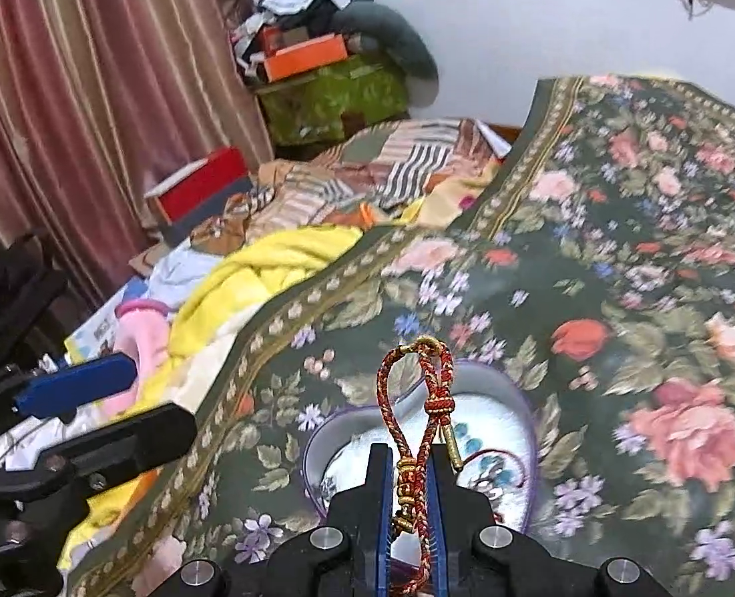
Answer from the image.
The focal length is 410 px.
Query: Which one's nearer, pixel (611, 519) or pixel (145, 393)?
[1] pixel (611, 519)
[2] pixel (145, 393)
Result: 1
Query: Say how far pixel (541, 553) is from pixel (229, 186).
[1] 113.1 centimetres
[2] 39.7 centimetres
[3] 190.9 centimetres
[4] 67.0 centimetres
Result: 1
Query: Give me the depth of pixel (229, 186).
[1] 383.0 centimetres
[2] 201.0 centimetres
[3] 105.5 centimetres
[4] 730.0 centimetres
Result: 3
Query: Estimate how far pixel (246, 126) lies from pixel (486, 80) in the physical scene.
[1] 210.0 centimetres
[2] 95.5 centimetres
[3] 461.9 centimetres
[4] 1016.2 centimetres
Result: 2
